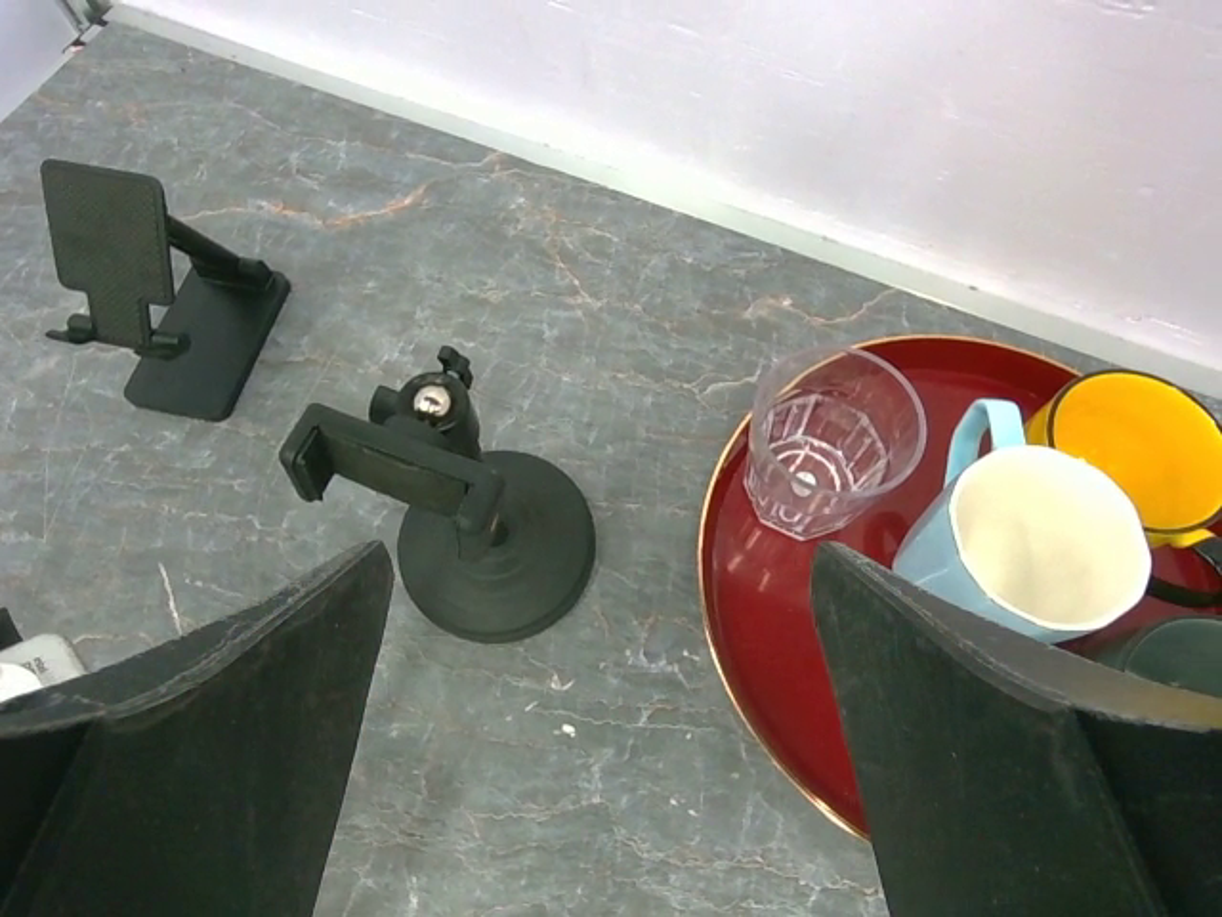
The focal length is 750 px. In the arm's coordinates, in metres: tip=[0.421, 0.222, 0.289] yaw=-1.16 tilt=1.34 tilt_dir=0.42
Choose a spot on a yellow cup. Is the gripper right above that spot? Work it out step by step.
Yellow cup: at (1138, 428)
Where the gripper would land: (605, 735)
Offset right in the picture ~ 0.276 m
Offset up in the picture ~ 0.137 m
Picture right, in the arm's axes = (cos(yaw), sin(yaw)) = (cos(-1.16), sin(-1.16)) = (0.399, -0.917)
Picture up, in the arm's axes = (-sin(yaw), cos(yaw)) = (0.917, 0.399)
Move = offset right * picture right + offset up * picture up = 0.276 * (0.399, -0.917) + 0.137 * (0.917, 0.399) = (0.236, -0.198) m
Target = tip + move = (0.421, 0.222) + (0.236, -0.198) = (0.657, 0.024) m
Length of the move = sqrt(0.236**2 + (-0.198)**2) = 0.308 m
Lined up (within 0.02 m)? 0.308 >= 0.02, so no
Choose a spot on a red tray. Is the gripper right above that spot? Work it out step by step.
Red tray: at (753, 568)
Where the gripper would land: (605, 735)
Offset right in the picture ~ 0.084 m
Offset up in the picture ~ 0.089 m
Picture right, in the arm's axes = (cos(yaw), sin(yaw)) = (cos(-1.16), sin(-1.16)) = (0.399, -0.917)
Picture up, in the arm's axes = (-sin(yaw), cos(yaw)) = (0.917, 0.399)
Move = offset right * picture right + offset up * picture up = 0.084 * (0.399, -0.917) + 0.089 * (0.917, 0.399) = (0.115, -0.042) m
Target = tip + move = (0.421, 0.222) + (0.115, -0.042) = (0.536, 0.180) m
Length of the move = sqrt(0.115**2 + (-0.042)**2) = 0.122 m
Lined up (within 0.02 m)? 0.122 >= 0.02, so no
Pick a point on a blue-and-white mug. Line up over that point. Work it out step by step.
Blue-and-white mug: at (1028, 539)
Where the gripper would land: (605, 735)
Offset right in the picture ~ 0.180 m
Offset up in the picture ~ 0.062 m
Picture right, in the arm's axes = (cos(yaw), sin(yaw)) = (cos(-1.16), sin(-1.16)) = (0.399, -0.917)
Picture up, in the arm's axes = (-sin(yaw), cos(yaw)) = (0.917, 0.399)
Move = offset right * picture right + offset up * picture up = 0.180 * (0.399, -0.917) + 0.062 * (0.917, 0.399) = (0.129, -0.140) m
Target = tip + move = (0.421, 0.222) + (0.129, -0.140) = (0.550, 0.082) m
Length of the move = sqrt(0.129**2 + (-0.140)**2) = 0.190 m
Lined up before the move (within 0.02 m)? 0.190 >= 0.02, so no
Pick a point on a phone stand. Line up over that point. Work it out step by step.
Phone stand: at (117, 234)
Where the gripper would land: (605, 735)
Offset right in the picture ~ -0.256 m
Offset up in the picture ~ 0.235 m
Picture right, in the arm's axes = (cos(yaw), sin(yaw)) = (cos(-1.16), sin(-1.16)) = (0.399, -0.917)
Picture up, in the arm's axes = (-sin(yaw), cos(yaw)) = (0.917, 0.399)
Move = offset right * picture right + offset up * picture up = -0.256 * (0.399, -0.917) + 0.235 * (0.917, 0.399) = (0.113, 0.329) m
Target = tip + move = (0.421, 0.222) + (0.113, 0.329) = (0.534, 0.551) m
Length of the move = sqrt(0.113**2 + 0.329**2) = 0.348 m
Lined up before the move (within 0.02 m)? 0.348 >= 0.02, so no
